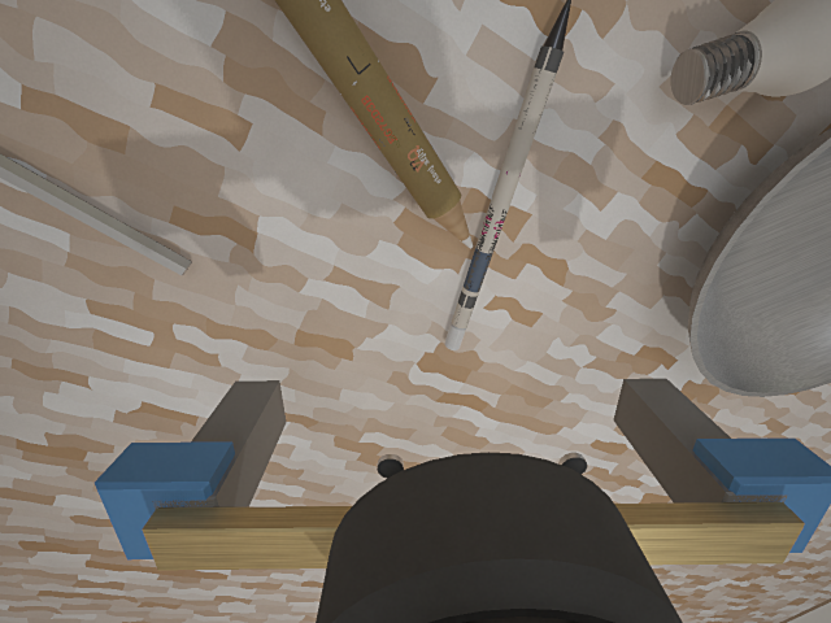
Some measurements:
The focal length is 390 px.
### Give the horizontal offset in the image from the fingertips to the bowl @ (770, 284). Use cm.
Right by 16.7 centimetres

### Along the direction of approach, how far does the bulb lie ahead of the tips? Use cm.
3.2 centimetres

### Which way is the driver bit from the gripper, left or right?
Left

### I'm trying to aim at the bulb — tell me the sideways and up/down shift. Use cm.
Right by 9.3 centimetres, up by 10.2 centimetres

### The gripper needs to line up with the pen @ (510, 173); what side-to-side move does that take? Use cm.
Right by 2.4 centimetres

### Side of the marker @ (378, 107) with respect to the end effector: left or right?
Left

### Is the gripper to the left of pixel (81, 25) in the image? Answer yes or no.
No

